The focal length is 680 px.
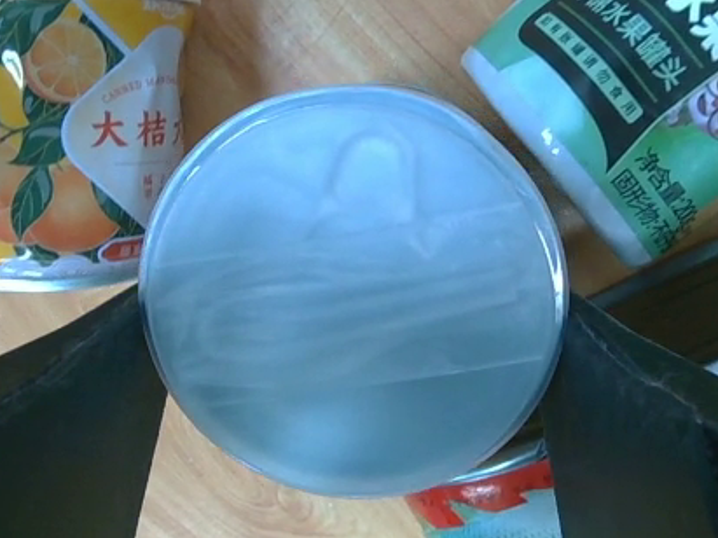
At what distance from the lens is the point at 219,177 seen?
11.8cm

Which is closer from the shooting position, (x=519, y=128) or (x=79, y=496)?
(x=79, y=496)

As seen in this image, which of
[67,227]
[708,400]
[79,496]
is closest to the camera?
[708,400]

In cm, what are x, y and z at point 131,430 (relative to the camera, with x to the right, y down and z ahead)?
(-4.0, 2.8, 12.3)

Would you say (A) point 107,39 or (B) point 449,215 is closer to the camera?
(B) point 449,215

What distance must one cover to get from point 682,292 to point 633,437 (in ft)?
0.294

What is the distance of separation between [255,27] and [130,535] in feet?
0.436

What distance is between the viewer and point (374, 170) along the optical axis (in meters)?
0.115

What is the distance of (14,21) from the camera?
132 millimetres

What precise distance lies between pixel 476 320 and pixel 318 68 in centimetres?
10.4

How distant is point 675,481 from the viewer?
0.075 m

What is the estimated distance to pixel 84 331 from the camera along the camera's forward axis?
0.113 m

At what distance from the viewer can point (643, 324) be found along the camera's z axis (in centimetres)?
16.0

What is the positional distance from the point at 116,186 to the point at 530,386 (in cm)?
9.7

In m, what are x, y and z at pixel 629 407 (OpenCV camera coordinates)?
(0.035, 0.018, 0.088)

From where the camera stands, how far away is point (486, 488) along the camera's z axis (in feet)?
0.475

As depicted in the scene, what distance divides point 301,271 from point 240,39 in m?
0.101

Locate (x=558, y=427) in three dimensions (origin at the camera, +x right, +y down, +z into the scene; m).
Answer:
(0.036, 0.028, 0.125)

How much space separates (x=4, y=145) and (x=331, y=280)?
7.7 centimetres

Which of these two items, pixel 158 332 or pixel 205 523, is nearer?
pixel 158 332

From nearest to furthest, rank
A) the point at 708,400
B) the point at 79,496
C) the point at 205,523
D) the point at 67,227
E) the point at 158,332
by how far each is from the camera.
the point at 708,400
the point at 79,496
the point at 158,332
the point at 67,227
the point at 205,523

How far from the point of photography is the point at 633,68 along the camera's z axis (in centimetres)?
12.3

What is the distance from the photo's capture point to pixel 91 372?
106mm
